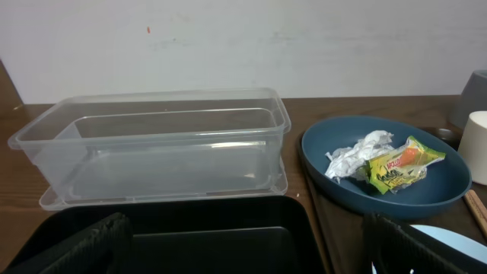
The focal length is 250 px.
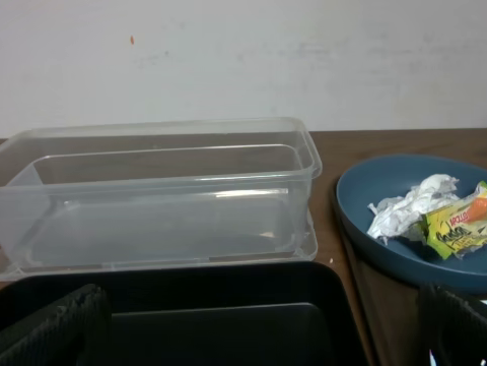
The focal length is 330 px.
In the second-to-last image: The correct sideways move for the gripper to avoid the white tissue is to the left.
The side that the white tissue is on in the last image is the right.
